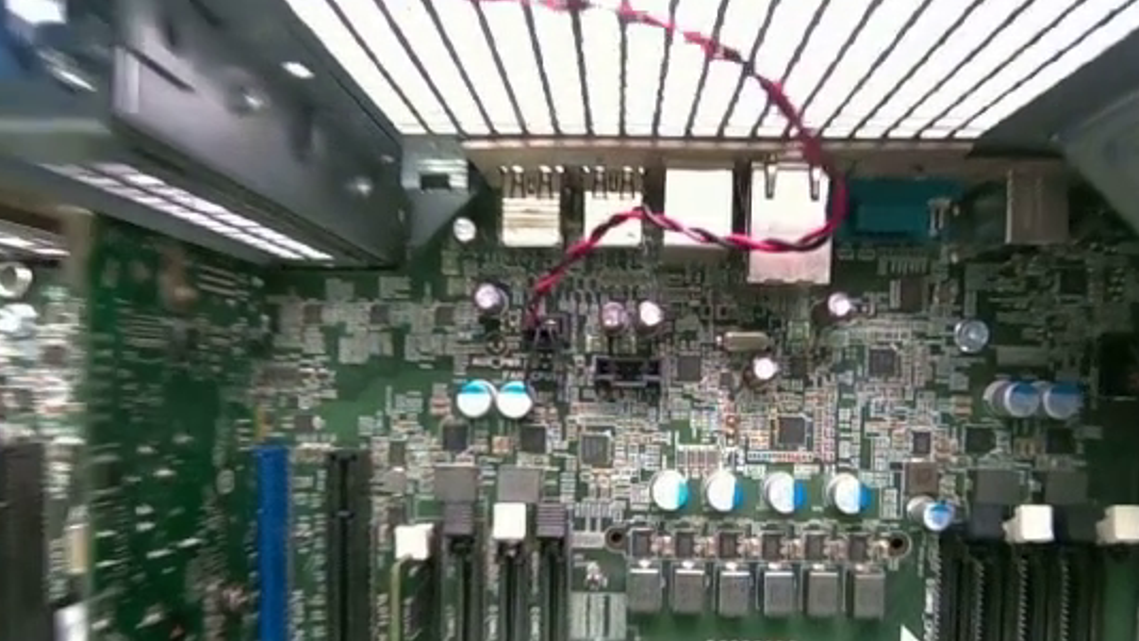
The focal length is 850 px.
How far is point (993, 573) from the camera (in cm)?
19.5
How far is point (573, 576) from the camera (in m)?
0.20
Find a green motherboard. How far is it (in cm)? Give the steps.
Location: (520, 518)
Edge pixels: (48, 566), (1132, 562)
Apparent span = √((1132 - 48)² + (566 - 562)²) = 1084 px
Real span ≈ 25.2 cm
Distance from the camera = focal length × real span / apparent span = 850 × 25.2 / 1084 = 19.8 cm
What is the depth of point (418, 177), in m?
0.17
